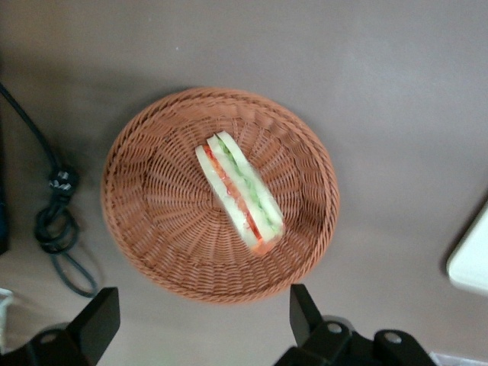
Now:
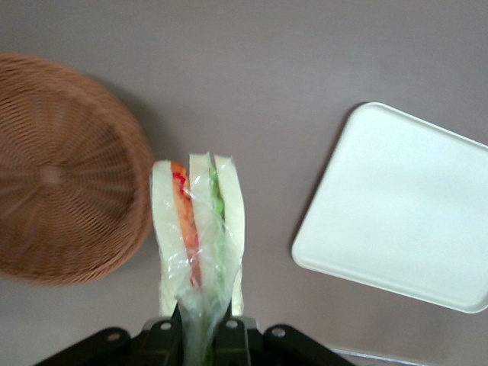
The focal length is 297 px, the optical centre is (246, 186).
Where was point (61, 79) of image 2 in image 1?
[261, 108]
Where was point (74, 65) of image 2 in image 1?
[253, 88]
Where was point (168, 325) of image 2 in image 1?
on the gripper
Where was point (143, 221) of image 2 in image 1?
[320, 243]
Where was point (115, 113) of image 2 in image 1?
[310, 139]
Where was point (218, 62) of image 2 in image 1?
[400, 78]
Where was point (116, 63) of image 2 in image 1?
[295, 84]
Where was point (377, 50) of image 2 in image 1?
out of view
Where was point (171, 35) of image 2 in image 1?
[355, 53]
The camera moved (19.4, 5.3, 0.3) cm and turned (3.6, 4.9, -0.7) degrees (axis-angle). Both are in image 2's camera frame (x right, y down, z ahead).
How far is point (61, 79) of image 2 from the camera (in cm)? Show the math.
Same point in image 1: (261, 108)
Lens distortion: small
With the camera's turn undone = (261, 108) rotated by (-3.6, -4.9, 0.7) degrees = (236, 128)
Shift in x = 236 - 61 = 175 px
Pixels from centre = 236 - 246 = -10 px
Depth = (focal length * move right - pixels from centre * move ahead) / shift = (297 * 19.4 - (-10) * 0.3) / 175 = (5761.8 - (-3)) / 175 = 5764.8 / 175 = 32.9 cm
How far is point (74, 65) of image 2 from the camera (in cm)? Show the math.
Same point in image 1: (253, 88)
Lens distortion: small
With the camera's turn undone = (253, 88) rotated by (-3.6, -4.9, 0.7) degrees = (229, 108)
Shift in x = 229 - 74 = 155 px
Pixels from centre = 229 - 246 = -17 px
Depth = (focal length * move right - pixels from centre * move ahead) / shift = (297 * 19.4 - (-17) * 0.3) / 155 = (5761.8 - (-5.1)) / 155 = 5766.9 / 155 = 37.2 cm
